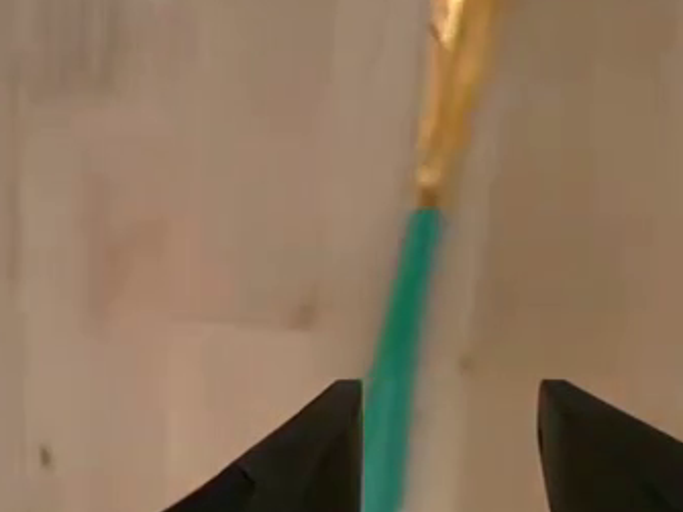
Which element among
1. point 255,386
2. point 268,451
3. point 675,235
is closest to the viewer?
point 268,451

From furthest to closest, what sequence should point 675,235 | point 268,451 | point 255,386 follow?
point 255,386, point 675,235, point 268,451

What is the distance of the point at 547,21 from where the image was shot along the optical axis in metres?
0.187

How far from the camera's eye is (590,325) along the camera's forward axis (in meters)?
0.193

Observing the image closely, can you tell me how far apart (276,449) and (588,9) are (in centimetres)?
16.2

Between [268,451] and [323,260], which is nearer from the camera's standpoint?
[268,451]

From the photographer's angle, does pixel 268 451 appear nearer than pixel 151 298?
Yes

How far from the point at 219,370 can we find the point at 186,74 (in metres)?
0.090

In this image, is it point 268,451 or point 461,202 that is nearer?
point 268,451

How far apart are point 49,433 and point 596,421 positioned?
19.0cm

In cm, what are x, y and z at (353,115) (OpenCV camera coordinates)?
(0.4, -4.1, 19.7)

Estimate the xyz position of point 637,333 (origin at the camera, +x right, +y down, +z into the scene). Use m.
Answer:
(0.090, 0.023, 0.192)

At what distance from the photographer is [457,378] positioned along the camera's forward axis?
0.657ft

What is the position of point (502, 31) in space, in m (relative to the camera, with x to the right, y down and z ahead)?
(0.046, -0.064, 0.189)

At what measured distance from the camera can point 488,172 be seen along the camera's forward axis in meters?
0.193

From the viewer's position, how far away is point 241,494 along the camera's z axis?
0.215 feet

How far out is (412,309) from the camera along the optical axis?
0.200 m

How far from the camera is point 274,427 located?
210 millimetres

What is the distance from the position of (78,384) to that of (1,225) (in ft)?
0.179

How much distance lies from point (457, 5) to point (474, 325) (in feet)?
0.305

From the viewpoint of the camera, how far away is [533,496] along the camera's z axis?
0.201 meters

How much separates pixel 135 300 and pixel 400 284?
0.083 m

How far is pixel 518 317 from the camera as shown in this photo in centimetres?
19.6
